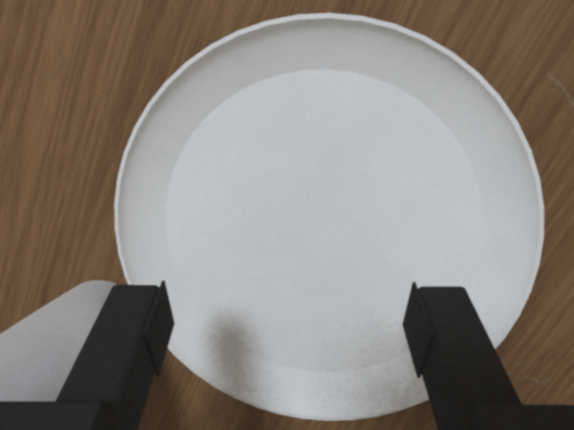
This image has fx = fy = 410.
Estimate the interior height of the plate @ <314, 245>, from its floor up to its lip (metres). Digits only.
0.010

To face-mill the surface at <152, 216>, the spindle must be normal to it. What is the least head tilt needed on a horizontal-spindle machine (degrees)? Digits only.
63

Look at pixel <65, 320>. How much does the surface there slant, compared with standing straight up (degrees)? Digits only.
2

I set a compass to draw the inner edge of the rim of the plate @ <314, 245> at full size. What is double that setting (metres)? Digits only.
0.151

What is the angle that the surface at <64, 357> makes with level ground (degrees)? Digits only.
89

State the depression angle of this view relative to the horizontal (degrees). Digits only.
72

